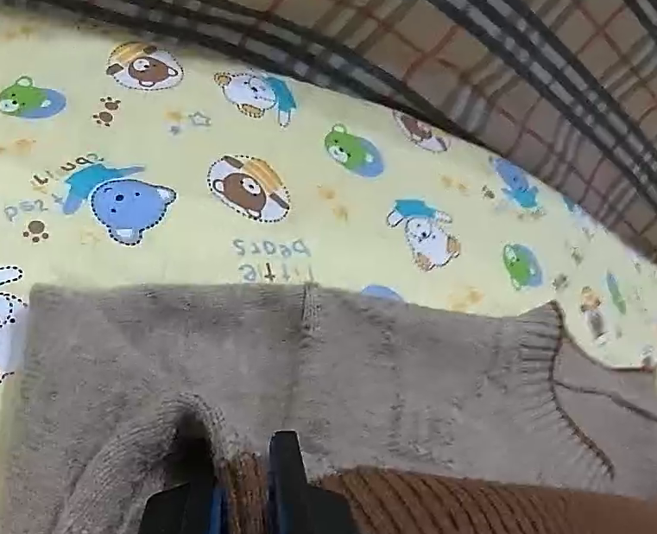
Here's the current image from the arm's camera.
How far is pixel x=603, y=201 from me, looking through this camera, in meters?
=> 0.338
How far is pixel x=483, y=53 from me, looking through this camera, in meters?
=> 0.254
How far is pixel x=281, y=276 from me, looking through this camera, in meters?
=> 0.173
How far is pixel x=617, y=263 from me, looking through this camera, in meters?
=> 0.316
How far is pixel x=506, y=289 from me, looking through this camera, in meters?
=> 0.226
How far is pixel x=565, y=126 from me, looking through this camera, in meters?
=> 0.293
